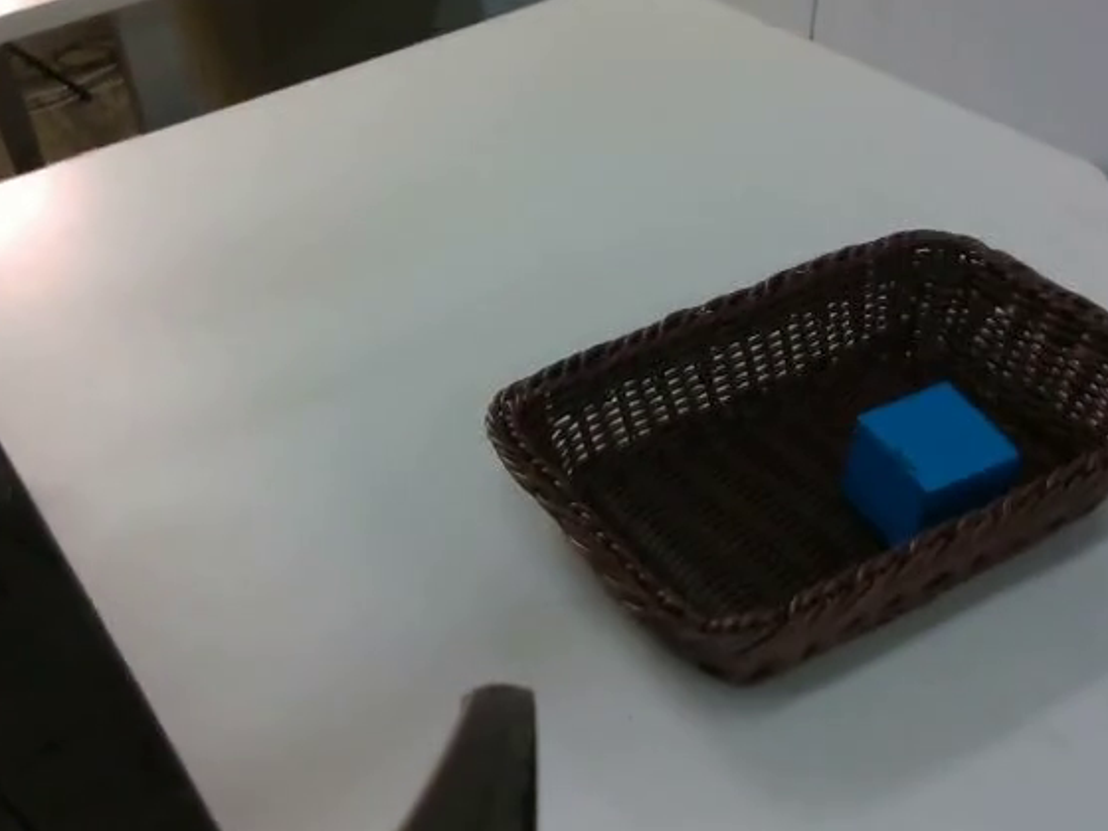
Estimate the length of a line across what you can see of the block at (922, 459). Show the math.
Real size ≈ 7.2 cm
Edges: (846, 495), (995, 425)
Apparent size = √((995 − 846)² + (495 − 425)²) = 165 px
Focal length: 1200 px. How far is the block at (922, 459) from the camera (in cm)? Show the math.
Distance = focal length × real size / apparent size = 1200 × 7.2 / 165 = 52.4 cm
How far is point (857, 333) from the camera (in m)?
0.655
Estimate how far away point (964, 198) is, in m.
0.796
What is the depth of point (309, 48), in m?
1.430
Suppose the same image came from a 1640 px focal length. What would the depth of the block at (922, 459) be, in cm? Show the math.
Distance = focal length × real size / apparent size = 1640 × 7.2 / 165 = 71.6 cm
